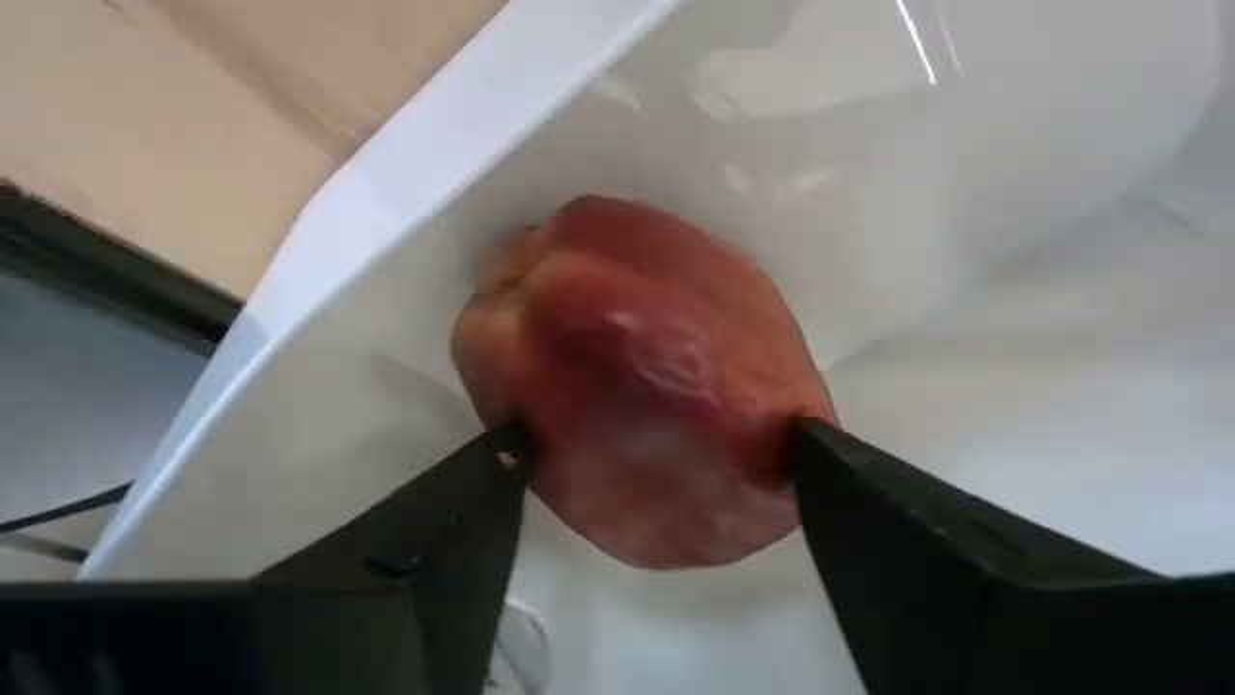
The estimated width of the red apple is 5 centimeters.
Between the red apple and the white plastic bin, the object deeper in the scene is the white plastic bin.
